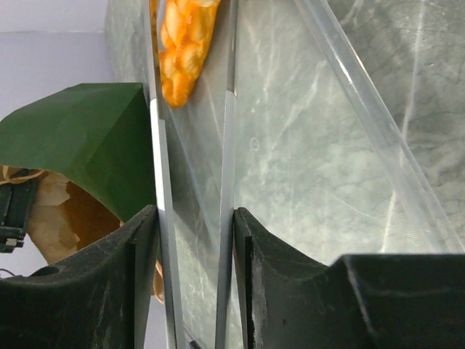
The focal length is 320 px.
Operator: Report the distance the fake bread seen at (187, 27) lies ahead of the fingertips along the gripper's heading. Give it in cm. Reply in plain English.
Robot: About 16.9 cm.
Operator: Is the robot's tool lined up with the fake bread seen at (187, 27), allowing 2.8 cm of error? Write 1 for yes and 0 for no.
Robot: 1
